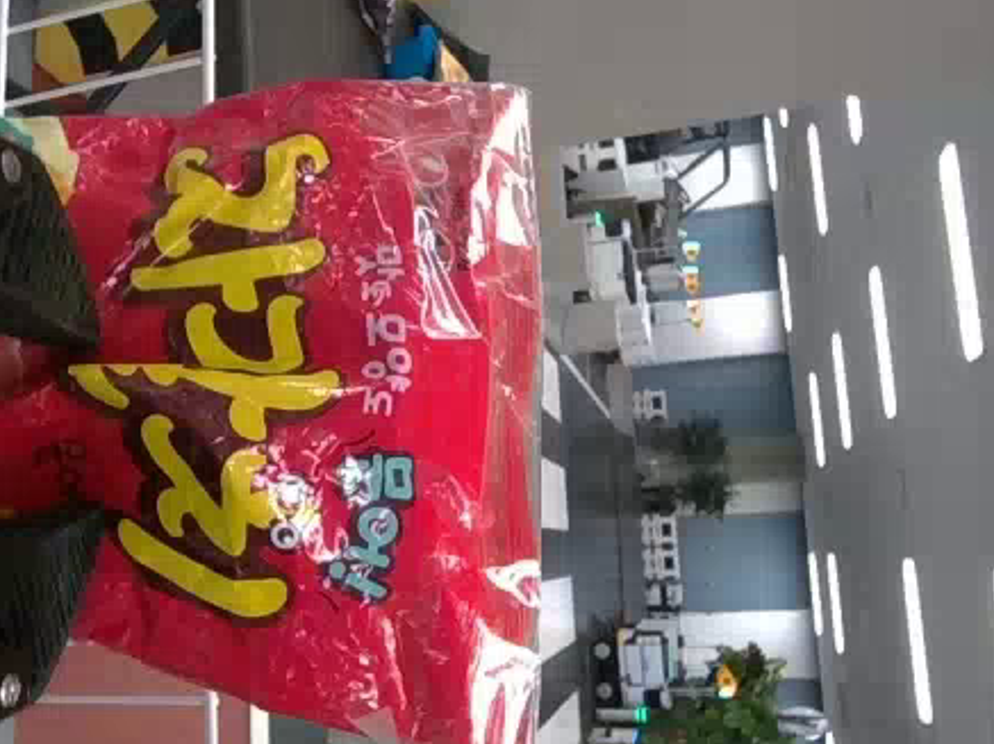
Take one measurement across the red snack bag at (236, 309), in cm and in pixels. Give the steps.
Physical size ≈ 10.5 cm
Edges: (236, 98), (236, 692)
Apparent size = 692 - 98 = 594 px
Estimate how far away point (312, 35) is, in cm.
108.1
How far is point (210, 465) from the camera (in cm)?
14.5
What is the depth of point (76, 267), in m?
0.152
